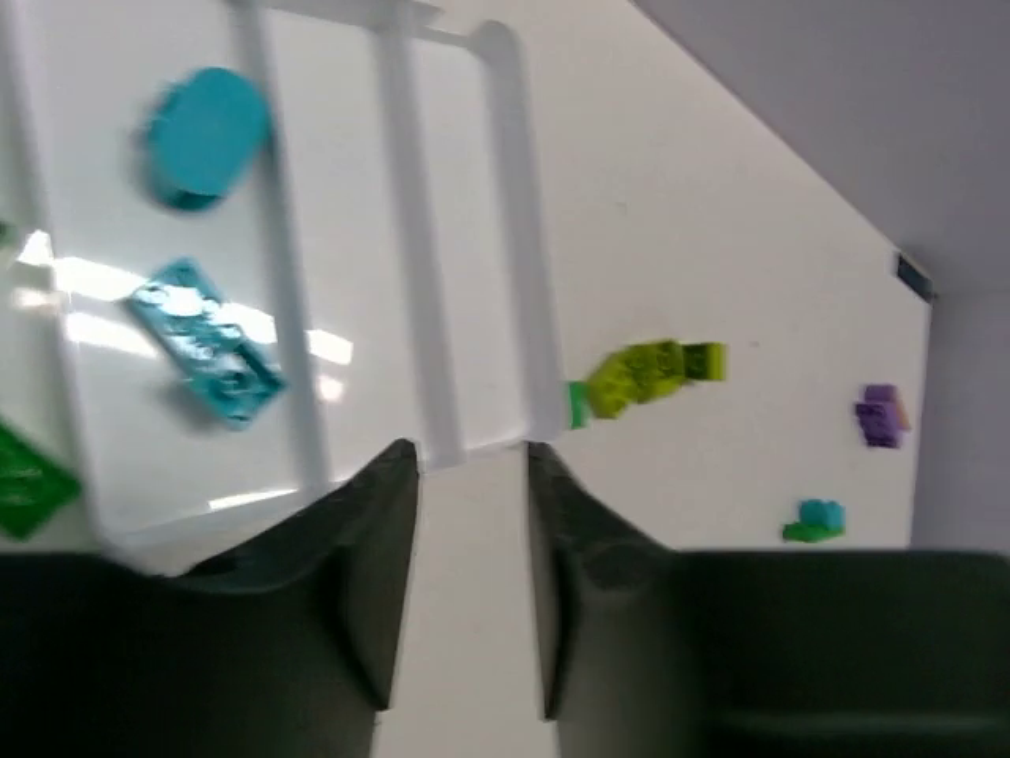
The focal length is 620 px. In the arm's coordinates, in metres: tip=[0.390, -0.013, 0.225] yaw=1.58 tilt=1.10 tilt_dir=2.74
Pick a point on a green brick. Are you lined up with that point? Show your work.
Green brick: at (24, 474)
Going straight down, the gripper lands at: (239, 441)
Error right in the image ≈ -0.088 m
Error up in the image ≈ -0.012 m
Image right, in the arm's axes = (cos(yaw), sin(yaw)) = (cos(1.58), sin(1.58)) = (-0.009, 1.000)
Image up, in the arm's axes = (-sin(yaw), cos(yaw)) = (-1.000, -0.009)
Move = error right * image right + error up * image up = -0.088 * (-0.009, 1.000) + (-0.012) * (-1.000, -0.009) = (0.013, -0.088) m
Target = tip + move = (0.390, -0.013) + (0.013, -0.088) = (0.403, -0.101) m
Length of the move = sqrt(0.013^2 + (-0.088)^2) = 0.089 m
Lined up (within 0.02 m)? 0.089 >= 0.02, so no
